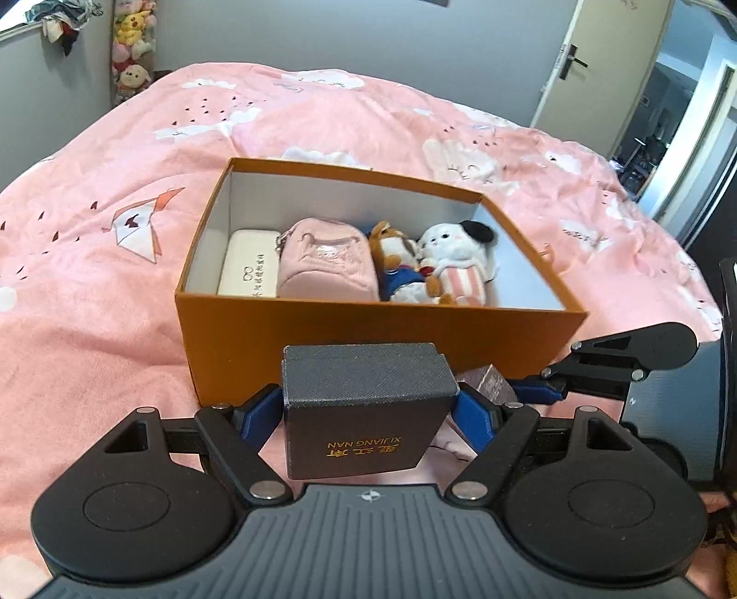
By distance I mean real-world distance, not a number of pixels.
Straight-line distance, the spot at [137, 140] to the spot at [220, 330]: 541 mm.
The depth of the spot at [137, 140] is 455 mm.
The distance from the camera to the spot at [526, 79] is 1581 mm.
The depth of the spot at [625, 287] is 314 mm.
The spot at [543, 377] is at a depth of 187 mm.
